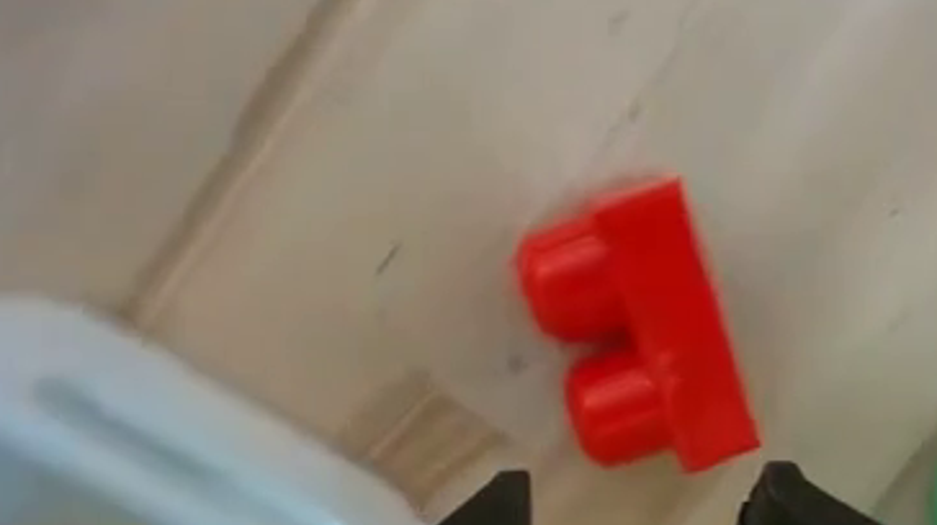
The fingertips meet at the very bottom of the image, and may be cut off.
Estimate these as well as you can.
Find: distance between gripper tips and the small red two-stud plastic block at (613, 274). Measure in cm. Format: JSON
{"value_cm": 8}
